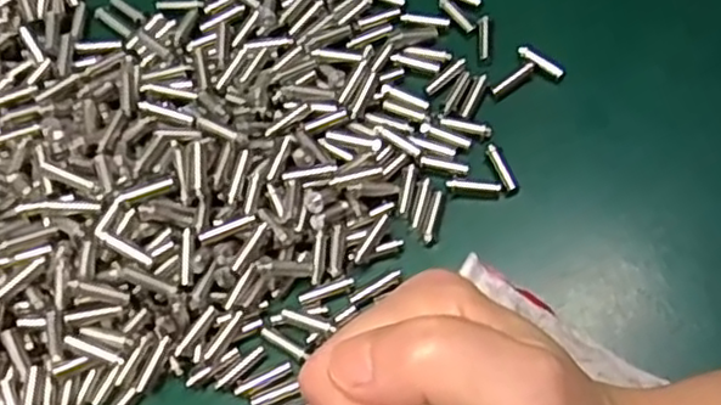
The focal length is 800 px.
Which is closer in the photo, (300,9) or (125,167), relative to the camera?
(125,167)

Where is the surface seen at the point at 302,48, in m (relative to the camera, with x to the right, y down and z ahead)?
(-0.023, -0.064, 0.337)

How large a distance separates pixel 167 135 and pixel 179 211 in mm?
30

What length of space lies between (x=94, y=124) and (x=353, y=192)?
4.07 inches

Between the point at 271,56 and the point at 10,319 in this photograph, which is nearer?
the point at 10,319

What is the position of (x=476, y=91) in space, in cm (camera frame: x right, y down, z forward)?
(4.7, -4.4, 31.8)

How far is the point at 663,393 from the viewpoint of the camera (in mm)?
206

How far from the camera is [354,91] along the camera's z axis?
320 millimetres

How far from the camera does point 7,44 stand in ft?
1.152

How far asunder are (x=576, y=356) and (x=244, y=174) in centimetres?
13.9

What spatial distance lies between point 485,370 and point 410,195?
14.4 cm

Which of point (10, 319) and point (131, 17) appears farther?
point (131, 17)

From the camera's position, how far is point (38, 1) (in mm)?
364

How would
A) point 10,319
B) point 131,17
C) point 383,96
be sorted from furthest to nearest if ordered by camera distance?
point 131,17, point 383,96, point 10,319

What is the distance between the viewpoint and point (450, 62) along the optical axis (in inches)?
12.80

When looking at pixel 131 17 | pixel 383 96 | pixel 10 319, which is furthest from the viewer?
pixel 131 17

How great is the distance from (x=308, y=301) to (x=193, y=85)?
10.3cm

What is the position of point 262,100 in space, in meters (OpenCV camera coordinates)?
(-0.038, -0.040, 0.321)

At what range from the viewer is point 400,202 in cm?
30.5

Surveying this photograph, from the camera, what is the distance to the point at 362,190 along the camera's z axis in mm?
299

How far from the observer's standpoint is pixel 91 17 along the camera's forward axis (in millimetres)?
362

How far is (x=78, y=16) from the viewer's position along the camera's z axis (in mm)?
360

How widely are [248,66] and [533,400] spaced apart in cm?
21.1
